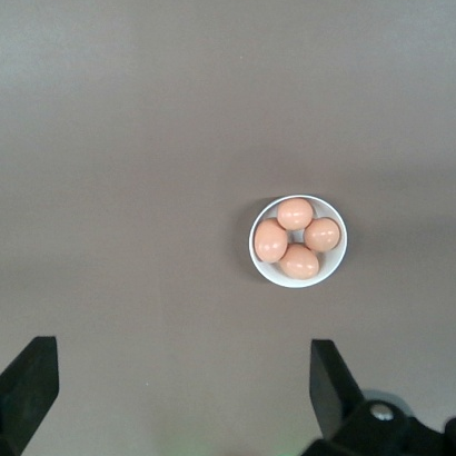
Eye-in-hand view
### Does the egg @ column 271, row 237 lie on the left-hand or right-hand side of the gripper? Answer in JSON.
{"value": "right"}

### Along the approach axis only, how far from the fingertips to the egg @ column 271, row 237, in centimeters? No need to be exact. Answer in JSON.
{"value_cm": 35}

